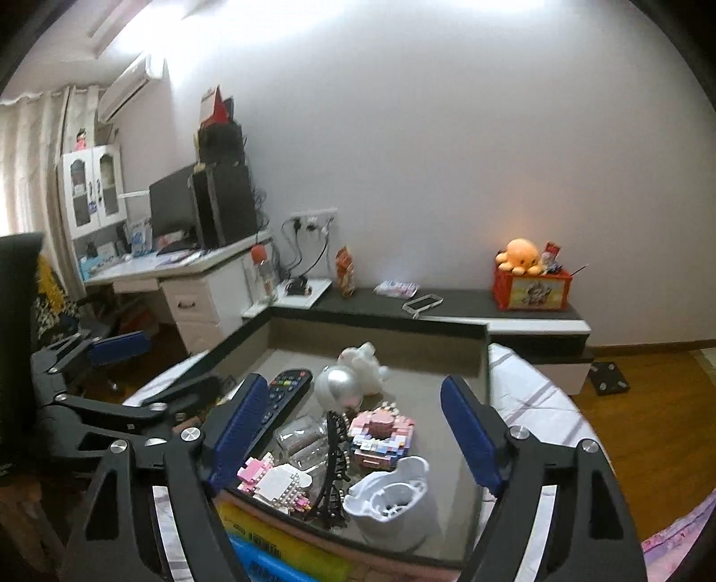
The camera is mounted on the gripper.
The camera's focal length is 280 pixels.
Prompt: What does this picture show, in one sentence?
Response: A robotic gripper with blue-padded fingers is positioned in front of a shallow box of assorted small items in a home room.

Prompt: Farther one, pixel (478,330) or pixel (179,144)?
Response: When pixel (478,330) and pixel (179,144) are compared by camera distance, the farther is pixel (179,144).

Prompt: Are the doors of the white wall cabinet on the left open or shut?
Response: They are shut.

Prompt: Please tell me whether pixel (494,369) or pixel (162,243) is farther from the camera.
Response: Comparing how far pixel (494,369) and pixel (162,243) are from the camera, the farther is pixel (162,243).

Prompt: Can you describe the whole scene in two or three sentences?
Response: The view is of a room with pale walls, a wooden floor, and a white desk holding a monitor on the left. In the foreground, two dark gripper fingers with blue pads frame an open box containing a remote control, a silvery ball, a white cup-like container and other small objects. Behind it is a low dark-topped cabinet with an orange plush toy sitting on a red box.

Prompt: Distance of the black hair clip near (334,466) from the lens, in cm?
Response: The black hair clip near (334,466) appears at a camera distance of 17.3 centimeters.

